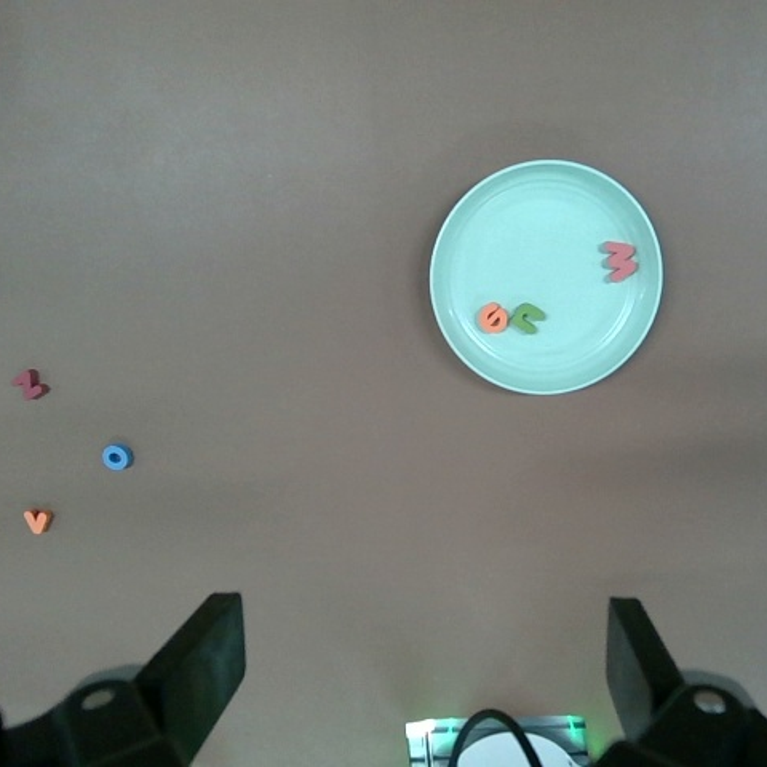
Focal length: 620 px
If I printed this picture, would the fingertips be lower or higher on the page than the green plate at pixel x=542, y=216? lower
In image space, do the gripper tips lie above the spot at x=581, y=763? yes
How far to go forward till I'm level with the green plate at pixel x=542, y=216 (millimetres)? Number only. 392
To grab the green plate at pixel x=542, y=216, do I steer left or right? right
